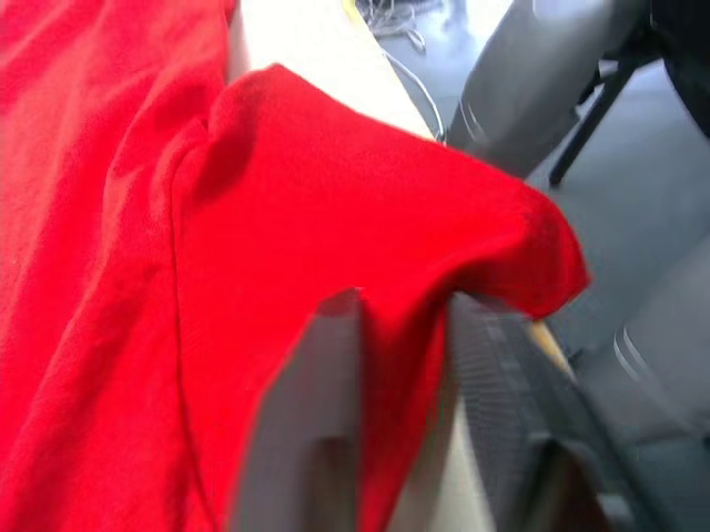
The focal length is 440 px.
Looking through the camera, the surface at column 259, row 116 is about 14.7 cm away.
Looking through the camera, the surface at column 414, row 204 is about 11.4 cm away.
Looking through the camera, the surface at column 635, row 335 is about 33.6 cm away.
